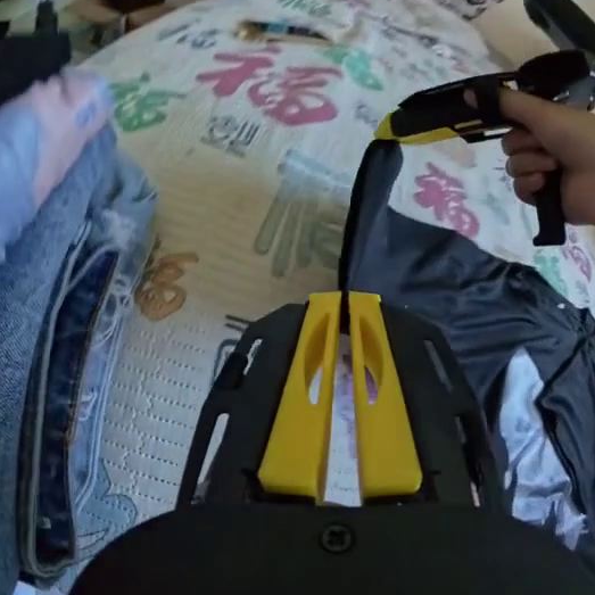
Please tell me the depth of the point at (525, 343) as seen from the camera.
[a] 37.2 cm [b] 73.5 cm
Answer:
[a]
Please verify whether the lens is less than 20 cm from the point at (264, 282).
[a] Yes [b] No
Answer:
[b]
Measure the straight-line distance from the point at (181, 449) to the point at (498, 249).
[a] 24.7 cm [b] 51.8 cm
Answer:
[b]
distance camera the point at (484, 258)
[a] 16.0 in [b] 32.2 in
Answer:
[a]
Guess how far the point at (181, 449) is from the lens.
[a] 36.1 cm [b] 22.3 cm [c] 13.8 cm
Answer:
[b]
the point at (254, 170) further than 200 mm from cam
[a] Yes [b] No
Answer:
[a]
